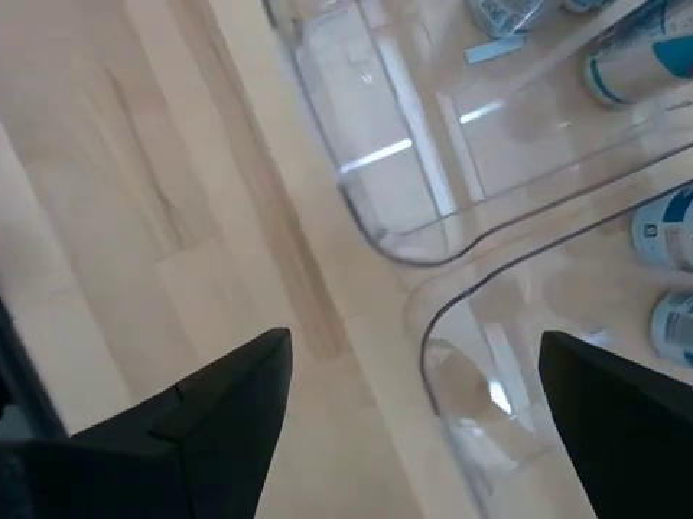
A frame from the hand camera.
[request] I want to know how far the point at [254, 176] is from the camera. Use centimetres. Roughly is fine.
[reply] 30
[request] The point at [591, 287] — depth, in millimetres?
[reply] 314
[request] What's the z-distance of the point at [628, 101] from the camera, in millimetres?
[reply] 282
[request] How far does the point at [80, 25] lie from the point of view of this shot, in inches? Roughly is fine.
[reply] 11
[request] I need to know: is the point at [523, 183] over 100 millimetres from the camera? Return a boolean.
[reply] true
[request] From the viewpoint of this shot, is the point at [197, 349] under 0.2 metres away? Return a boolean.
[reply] false
